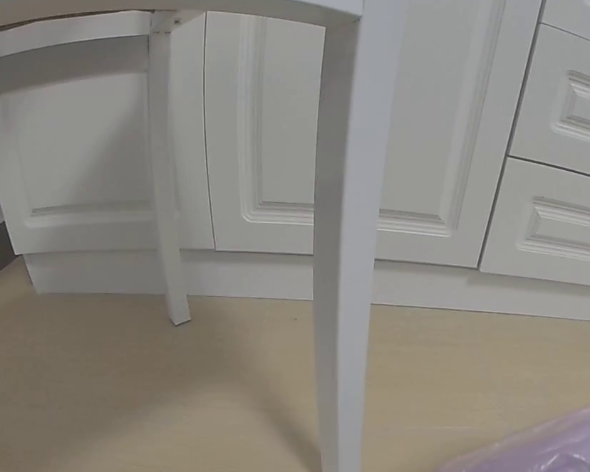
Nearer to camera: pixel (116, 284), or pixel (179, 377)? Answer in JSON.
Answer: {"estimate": "pixel (179, 377)"}
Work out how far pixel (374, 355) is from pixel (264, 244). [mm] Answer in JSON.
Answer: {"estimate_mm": 229}
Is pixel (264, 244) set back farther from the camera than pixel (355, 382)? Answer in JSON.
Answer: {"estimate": true}
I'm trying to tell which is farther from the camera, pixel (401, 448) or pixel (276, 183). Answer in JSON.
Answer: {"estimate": "pixel (276, 183)"}
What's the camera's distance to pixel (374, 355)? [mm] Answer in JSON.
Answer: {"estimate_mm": 471}
